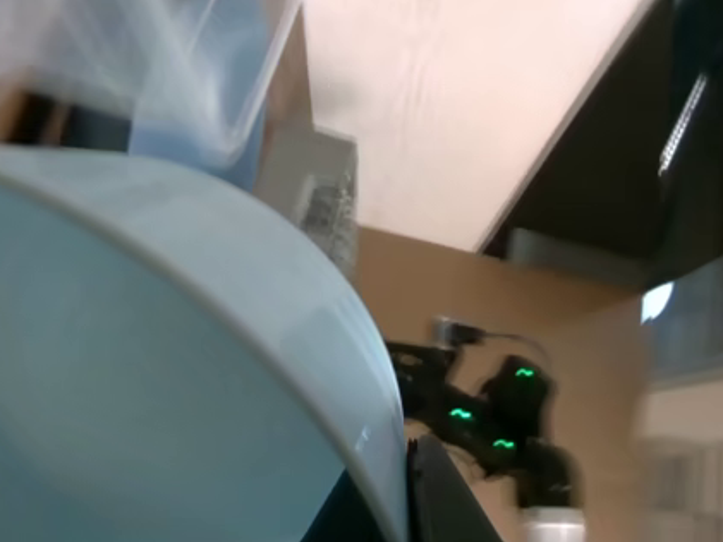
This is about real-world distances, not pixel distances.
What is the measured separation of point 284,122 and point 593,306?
96.2 cm

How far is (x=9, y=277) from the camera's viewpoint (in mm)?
110

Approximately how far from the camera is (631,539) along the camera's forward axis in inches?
48.33

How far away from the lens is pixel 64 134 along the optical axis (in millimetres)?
279

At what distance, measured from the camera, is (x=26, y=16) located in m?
0.238

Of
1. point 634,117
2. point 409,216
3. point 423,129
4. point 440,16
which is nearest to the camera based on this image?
point 440,16

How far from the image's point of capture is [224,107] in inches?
8.71

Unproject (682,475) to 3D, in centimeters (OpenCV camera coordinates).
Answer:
(100.7, 64.4, 168.5)

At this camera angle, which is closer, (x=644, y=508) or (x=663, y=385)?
(x=644, y=508)

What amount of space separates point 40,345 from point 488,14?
627mm

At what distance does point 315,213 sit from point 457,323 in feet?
0.711

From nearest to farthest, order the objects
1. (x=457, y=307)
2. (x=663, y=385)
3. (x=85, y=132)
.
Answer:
(x=85, y=132) < (x=457, y=307) < (x=663, y=385)

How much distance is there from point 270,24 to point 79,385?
175mm

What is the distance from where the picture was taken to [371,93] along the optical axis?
0.795 m

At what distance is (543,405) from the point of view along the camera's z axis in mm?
643

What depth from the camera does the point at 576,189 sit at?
43.89 inches

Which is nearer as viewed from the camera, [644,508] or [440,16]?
[440,16]

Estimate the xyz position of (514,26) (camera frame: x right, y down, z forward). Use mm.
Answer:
(177, -283, 631)

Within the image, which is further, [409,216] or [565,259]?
[565,259]

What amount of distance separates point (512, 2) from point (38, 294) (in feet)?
2.022

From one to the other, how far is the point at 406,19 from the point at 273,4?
456mm

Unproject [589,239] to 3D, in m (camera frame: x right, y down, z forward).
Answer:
(0.551, -0.077, 1.313)

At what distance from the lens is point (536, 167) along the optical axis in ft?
3.017
